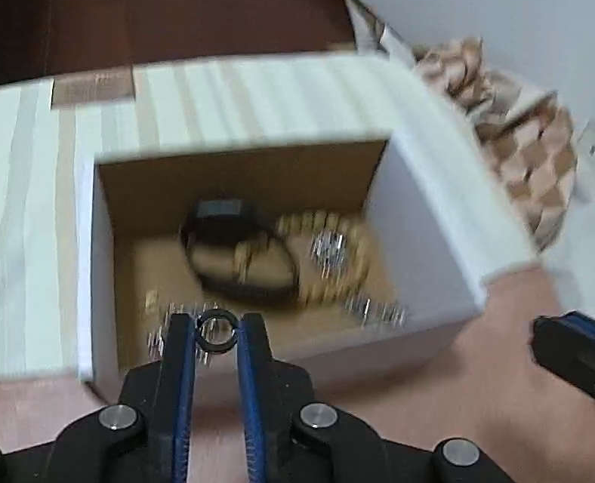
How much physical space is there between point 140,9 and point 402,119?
1281 mm

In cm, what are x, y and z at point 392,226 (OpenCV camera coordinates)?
(6.0, -0.9, 28.7)

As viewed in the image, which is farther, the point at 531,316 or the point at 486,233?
the point at 486,233

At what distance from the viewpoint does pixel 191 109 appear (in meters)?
0.363

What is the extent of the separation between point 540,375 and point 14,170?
40.3 cm

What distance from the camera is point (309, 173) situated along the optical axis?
0.278 metres

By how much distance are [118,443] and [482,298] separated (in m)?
0.188

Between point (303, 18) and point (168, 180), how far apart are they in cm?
135.6

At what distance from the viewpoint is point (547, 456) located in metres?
0.240

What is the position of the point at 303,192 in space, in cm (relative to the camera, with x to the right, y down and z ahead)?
(0.4, -3.0, 29.0)

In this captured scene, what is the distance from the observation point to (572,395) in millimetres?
268

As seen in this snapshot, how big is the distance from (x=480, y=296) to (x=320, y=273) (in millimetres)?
108

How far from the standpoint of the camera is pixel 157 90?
370mm

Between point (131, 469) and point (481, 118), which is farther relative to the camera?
point (481, 118)

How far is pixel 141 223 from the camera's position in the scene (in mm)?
270

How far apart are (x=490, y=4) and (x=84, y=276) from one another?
1044 millimetres

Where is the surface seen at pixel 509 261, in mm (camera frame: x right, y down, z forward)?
(161, 17, 324)

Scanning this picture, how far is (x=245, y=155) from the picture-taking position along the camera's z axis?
0.252 m

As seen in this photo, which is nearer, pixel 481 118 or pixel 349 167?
pixel 349 167

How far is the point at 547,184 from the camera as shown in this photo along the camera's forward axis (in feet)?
2.306

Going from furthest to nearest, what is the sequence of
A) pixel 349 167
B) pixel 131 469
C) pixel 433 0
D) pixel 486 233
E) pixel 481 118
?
1. pixel 433 0
2. pixel 481 118
3. pixel 486 233
4. pixel 349 167
5. pixel 131 469

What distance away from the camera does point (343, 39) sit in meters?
1.354

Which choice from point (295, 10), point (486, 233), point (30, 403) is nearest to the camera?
point (30, 403)
